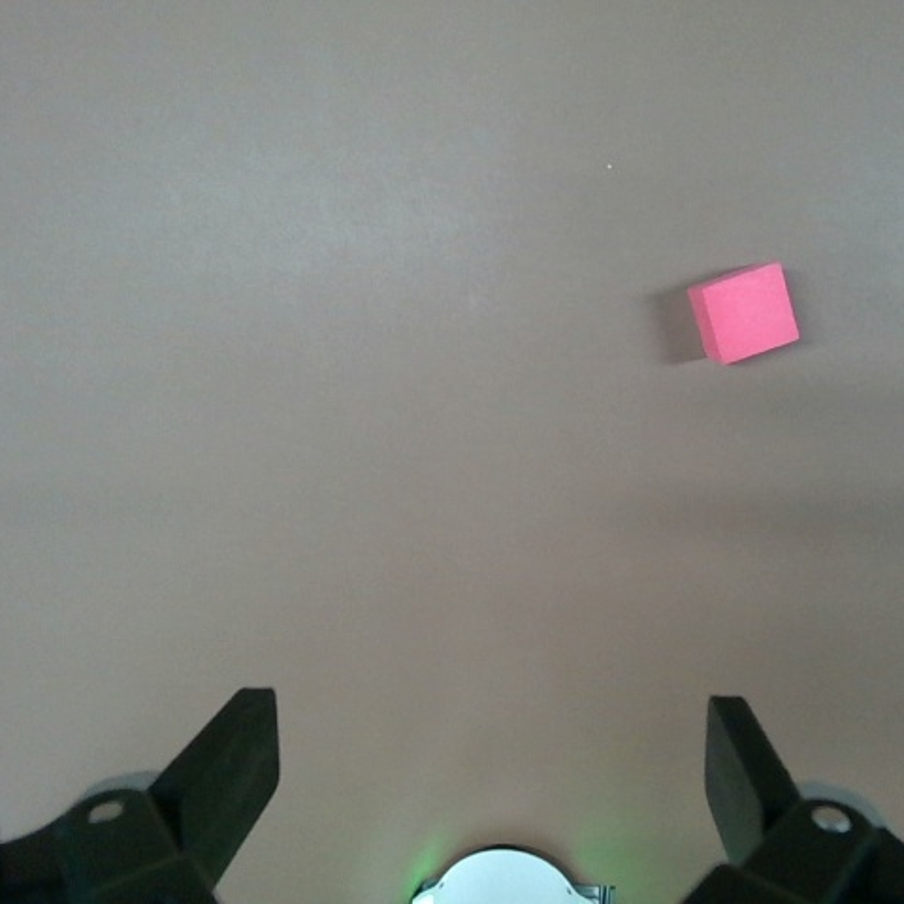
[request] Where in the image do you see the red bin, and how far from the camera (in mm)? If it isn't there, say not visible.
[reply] not visible
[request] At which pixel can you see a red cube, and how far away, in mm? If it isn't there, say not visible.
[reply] column 744, row 311, 537 mm
